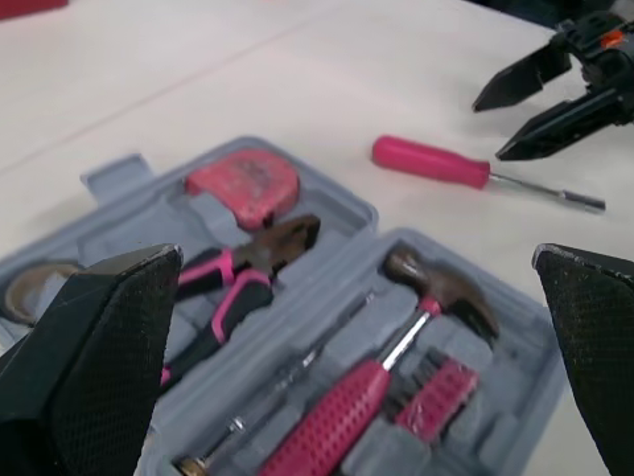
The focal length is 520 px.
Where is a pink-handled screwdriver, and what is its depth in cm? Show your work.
Location: (399, 155)
Opposite edges: (372, 148), (606, 206)
Size in the image = √((606 - 372)² + (206 - 148)²) = 241 px
Actual size ≈ 17.6 cm
Distance = focal length × actual size / size in the image = 520 × 17.6 / 241 = 38.0 cm
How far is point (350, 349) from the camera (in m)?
0.25
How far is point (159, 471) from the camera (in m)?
0.20
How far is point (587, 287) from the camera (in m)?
0.09
